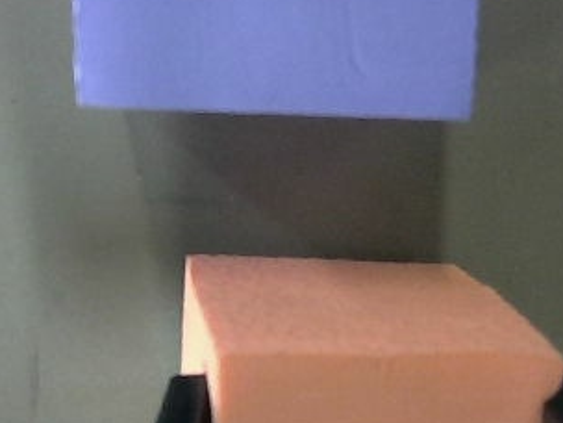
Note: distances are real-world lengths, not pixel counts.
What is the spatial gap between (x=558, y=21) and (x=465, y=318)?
79 millimetres

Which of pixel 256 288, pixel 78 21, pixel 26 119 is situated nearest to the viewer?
pixel 78 21

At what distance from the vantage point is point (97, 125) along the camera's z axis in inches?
7.59

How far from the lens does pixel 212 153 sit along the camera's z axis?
0.195 metres

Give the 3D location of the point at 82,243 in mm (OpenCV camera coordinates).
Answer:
(-45, 7, 196)

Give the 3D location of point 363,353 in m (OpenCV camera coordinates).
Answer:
(0.013, 0.022, 0.134)

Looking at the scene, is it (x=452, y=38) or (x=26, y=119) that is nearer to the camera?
(x=452, y=38)

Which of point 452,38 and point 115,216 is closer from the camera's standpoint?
point 452,38

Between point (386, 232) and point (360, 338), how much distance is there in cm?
6.2

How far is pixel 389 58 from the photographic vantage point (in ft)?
0.442

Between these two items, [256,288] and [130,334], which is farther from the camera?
[130,334]

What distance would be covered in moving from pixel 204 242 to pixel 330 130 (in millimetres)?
38

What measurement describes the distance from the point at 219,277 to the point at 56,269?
0.043 m

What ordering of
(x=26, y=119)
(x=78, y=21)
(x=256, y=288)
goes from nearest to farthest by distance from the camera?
1. (x=78, y=21)
2. (x=256, y=288)
3. (x=26, y=119)

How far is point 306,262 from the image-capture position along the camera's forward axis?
19.5 centimetres

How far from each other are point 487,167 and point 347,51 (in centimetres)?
7.5

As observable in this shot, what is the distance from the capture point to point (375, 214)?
198 millimetres

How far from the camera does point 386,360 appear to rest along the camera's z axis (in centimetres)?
13.4

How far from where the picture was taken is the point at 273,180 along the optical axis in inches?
7.71

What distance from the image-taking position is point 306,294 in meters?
0.168

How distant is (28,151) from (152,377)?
0.058 m

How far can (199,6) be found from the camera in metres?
0.132

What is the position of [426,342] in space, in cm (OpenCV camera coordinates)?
(2.4, 2.1, 14.0)
